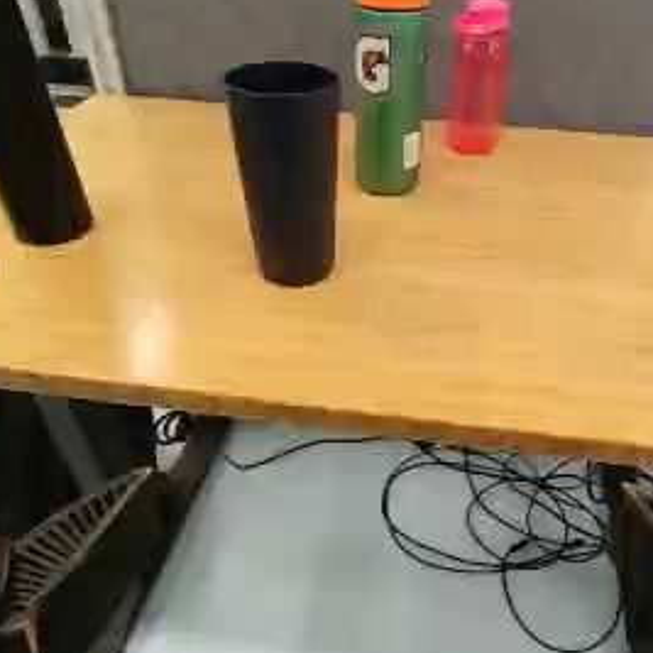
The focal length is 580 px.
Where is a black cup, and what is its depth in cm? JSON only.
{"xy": [289, 179], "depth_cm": 45.8}
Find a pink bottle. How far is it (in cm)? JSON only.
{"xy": [480, 84], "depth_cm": 71.1}
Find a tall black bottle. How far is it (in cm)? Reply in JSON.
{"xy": [3, 94], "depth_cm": 48.0}
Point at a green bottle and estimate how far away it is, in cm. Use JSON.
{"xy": [390, 94], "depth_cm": 59.9}
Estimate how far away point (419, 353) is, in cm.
46.8
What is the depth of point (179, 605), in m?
1.005
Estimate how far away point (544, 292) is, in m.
0.538
